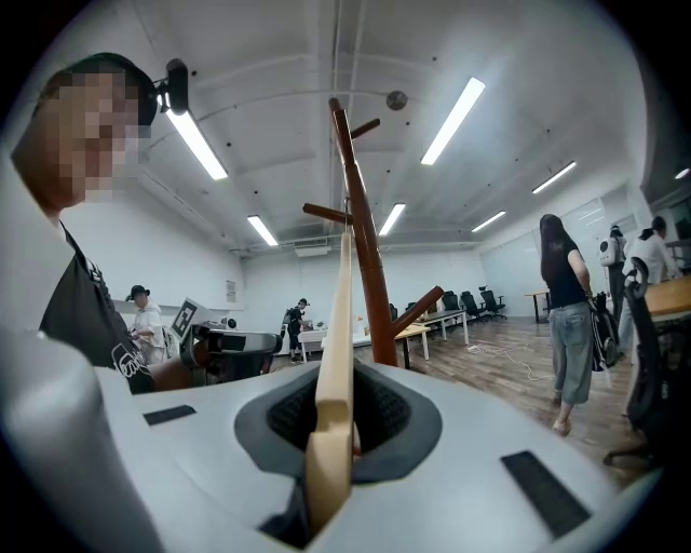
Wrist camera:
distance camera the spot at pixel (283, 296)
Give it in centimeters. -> I'd estimate 431.5 cm.
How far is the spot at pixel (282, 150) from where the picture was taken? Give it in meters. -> 1.911 m.
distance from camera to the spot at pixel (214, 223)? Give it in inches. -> Roughly 103.6 in.
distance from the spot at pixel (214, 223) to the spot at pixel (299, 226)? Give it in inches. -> Somewhere around 76.0 in.
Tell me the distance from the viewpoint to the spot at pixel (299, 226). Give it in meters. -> Depth: 3.894 m.
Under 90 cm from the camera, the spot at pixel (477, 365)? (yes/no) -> no
